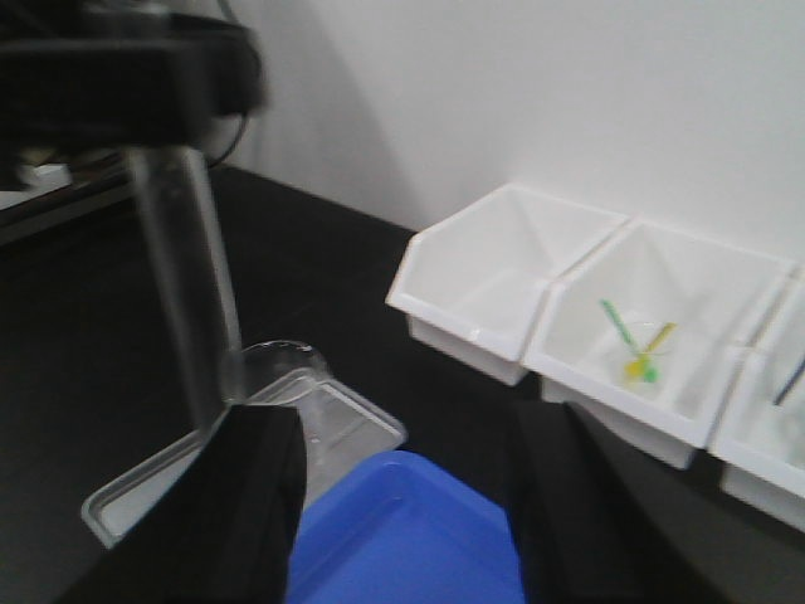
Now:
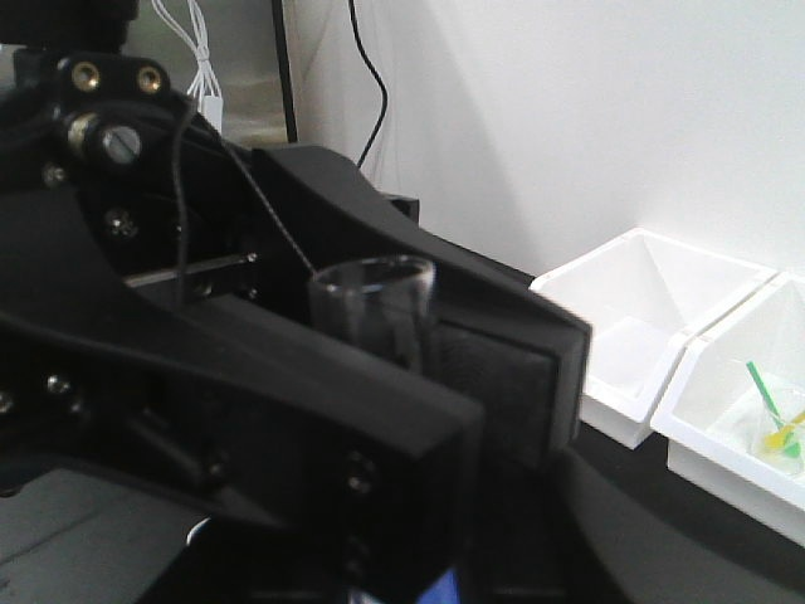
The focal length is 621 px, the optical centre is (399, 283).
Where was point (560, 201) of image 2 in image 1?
[438, 160]
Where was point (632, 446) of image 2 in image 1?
[512, 384]
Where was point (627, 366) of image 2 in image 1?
[507, 314]
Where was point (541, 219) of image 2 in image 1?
[422, 179]
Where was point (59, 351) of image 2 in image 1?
out of view
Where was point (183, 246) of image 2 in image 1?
out of view
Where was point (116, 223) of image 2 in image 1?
out of view
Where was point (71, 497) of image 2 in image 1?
out of view
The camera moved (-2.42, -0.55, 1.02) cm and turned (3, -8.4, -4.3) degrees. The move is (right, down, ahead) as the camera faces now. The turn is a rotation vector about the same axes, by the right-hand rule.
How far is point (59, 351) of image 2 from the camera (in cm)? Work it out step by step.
Match in image 1: out of view, so can't triangulate
Depth ≈ 8.4 cm
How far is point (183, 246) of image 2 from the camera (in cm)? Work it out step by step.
Match in image 1: out of view, so can't triangulate
Depth ≈ 14.6 cm
